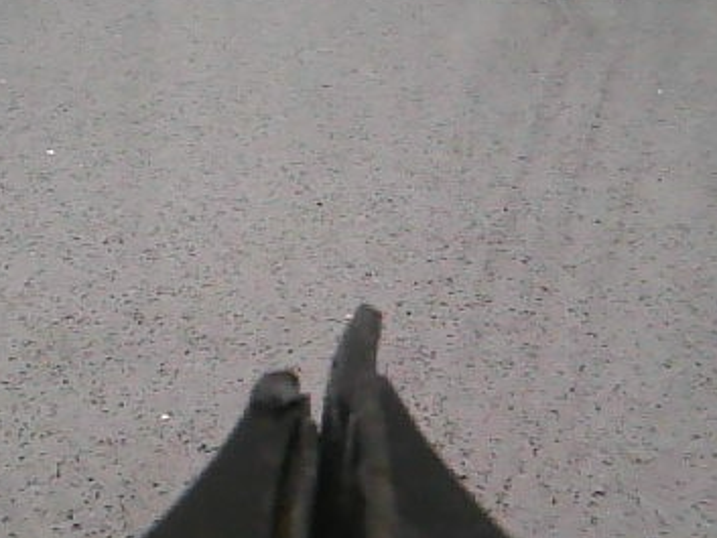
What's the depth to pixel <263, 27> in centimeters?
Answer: The distance between the lens and pixel <263, 27> is 71.5 cm.
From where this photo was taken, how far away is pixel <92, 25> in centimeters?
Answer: The depth of pixel <92, 25> is 69.7 cm.
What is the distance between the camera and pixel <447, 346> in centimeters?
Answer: The estimated depth of pixel <447, 346> from the camera is 41.0 cm.
